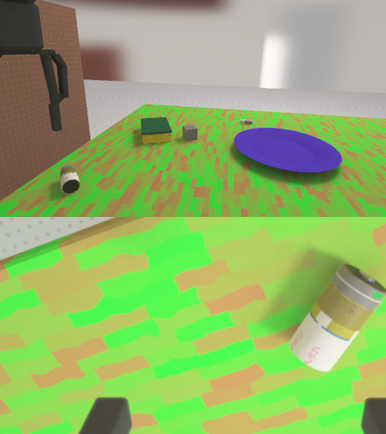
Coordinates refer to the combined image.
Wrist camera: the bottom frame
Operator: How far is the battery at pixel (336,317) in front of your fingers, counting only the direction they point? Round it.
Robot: About 7 centimetres.
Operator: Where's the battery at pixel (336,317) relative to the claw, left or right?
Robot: Right.
